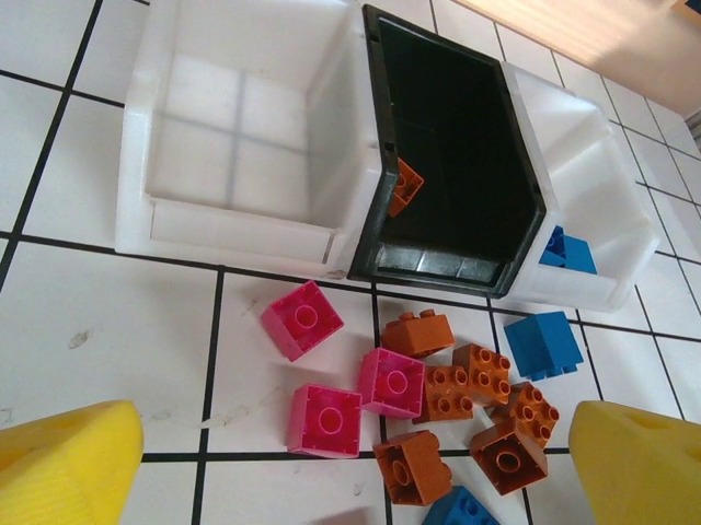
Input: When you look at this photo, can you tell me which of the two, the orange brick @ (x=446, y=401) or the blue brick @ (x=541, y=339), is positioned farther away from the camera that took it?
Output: blue brick
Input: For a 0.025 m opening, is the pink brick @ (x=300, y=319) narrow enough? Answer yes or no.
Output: No.
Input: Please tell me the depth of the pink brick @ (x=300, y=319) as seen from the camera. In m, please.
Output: 0.24
